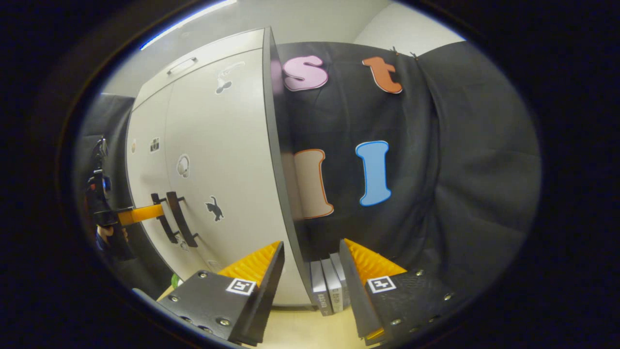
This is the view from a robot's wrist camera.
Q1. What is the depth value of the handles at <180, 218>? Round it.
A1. 0.22 m

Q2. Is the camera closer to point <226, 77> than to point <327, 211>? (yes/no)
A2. Yes

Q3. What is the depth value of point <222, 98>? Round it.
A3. 0.23 m

